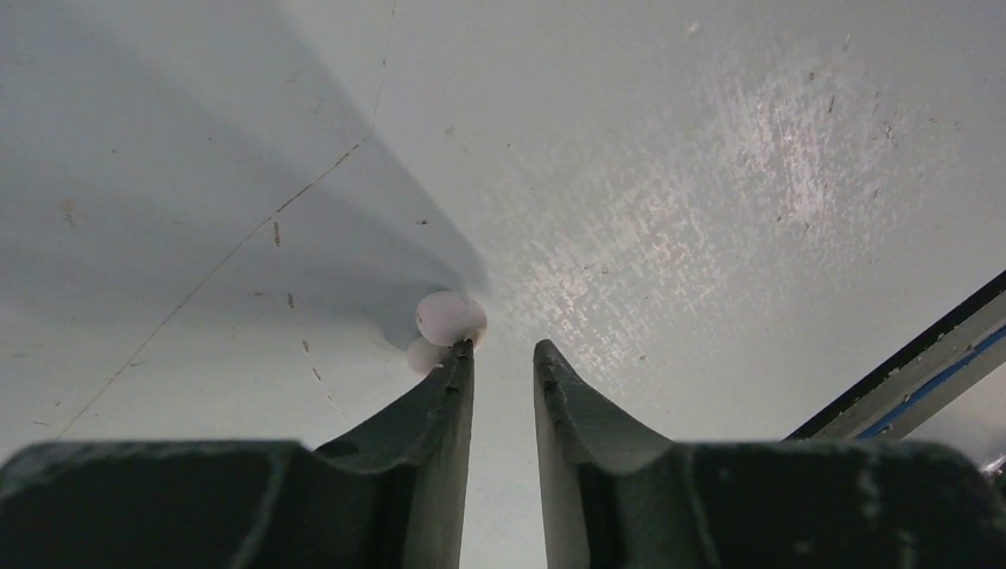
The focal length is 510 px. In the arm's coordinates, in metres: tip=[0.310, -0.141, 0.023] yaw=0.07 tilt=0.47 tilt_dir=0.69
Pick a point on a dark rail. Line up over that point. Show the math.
Dark rail: pixel (914, 368)
Going straight down, the gripper lands at: (484, 322)
Gap right in the image ~ 0.299 m
Gap up in the image ~ -0.136 m
Image right, in the arm's axes = (cos(yaw), sin(yaw)) = (cos(0.07), sin(0.07)) = (0.998, 0.070)
Image up, in the arm's axes = (-sin(yaw), cos(yaw)) = (-0.070, 0.998)
Move = gap right * image right + gap up * image up = 0.299 * (0.998, 0.070) + (-0.136) * (-0.070, 0.998) = (0.308, -0.115) m
Goal = tip + move = (0.310, -0.141) + (0.308, -0.115) = (0.618, -0.256) m
Length of the move = sqrt(0.308**2 + (-0.115)**2) = 0.329 m
Lined up before the move (within 0.02 m)? 0.329 >= 0.02, so no
